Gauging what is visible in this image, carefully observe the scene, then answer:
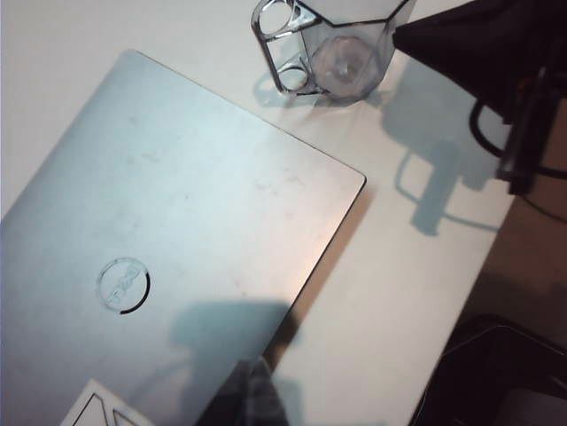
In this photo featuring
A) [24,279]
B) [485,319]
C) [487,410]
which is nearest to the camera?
[24,279]

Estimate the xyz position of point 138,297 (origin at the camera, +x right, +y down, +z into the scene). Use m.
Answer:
(-0.110, 0.060, 0.292)

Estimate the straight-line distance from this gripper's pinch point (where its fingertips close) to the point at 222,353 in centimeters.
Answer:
19.8

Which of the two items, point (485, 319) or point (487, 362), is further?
point (485, 319)

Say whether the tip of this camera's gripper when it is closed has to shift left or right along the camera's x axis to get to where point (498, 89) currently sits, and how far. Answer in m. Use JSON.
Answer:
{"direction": "right", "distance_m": 0.127}

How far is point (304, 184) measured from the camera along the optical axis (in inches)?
11.78

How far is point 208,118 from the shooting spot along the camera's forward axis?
12.41 inches

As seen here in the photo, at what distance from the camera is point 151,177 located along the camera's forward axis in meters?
0.309

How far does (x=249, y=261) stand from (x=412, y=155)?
5.97 inches

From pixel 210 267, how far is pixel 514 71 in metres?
0.224

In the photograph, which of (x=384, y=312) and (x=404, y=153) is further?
(x=404, y=153)

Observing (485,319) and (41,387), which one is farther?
(485,319)

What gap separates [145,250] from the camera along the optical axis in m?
0.298

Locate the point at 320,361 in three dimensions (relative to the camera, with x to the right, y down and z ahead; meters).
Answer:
(0.021, 0.107, 0.292)

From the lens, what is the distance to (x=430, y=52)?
0.237 meters

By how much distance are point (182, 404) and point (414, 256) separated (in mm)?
195

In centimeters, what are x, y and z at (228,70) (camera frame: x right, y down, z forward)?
(-5.4, -12.3, 34.5)

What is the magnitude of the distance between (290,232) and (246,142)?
0.078 m

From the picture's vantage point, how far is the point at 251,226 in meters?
0.296

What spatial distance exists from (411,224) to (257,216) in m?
0.117

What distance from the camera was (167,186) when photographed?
0.306 m

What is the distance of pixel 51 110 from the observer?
1.149 ft

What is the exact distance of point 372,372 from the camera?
0.288m

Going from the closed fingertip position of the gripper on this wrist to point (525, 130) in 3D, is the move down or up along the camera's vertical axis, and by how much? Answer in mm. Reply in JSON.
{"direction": "up", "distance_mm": 80}

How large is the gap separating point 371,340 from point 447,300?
6.3 centimetres

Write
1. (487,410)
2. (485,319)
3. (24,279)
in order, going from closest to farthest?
(24,279) < (487,410) < (485,319)

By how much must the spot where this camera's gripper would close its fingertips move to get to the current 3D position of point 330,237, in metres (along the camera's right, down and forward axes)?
(0.037, -0.021, 0.196)
